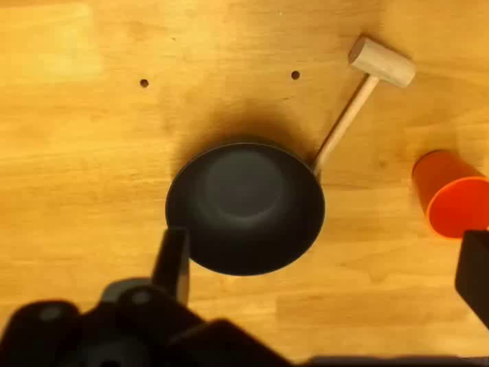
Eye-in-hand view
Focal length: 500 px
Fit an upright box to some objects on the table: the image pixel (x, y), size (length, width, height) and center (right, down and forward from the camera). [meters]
- wooden mallet: [379, 62], [0.152, 0.065, 0.030], [0.103, -0.081, 0.539] m

